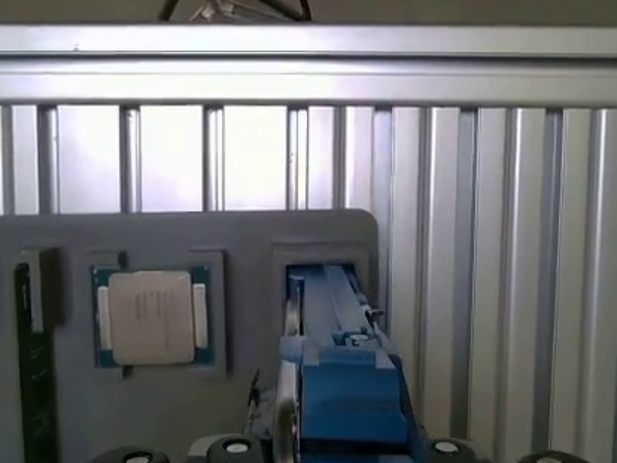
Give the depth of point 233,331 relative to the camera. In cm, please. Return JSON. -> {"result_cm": 27.1}
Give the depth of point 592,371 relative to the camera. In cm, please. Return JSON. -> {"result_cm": 28.9}
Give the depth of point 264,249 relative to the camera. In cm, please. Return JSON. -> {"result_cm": 27.1}
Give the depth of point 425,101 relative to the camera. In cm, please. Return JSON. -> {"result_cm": 27.8}
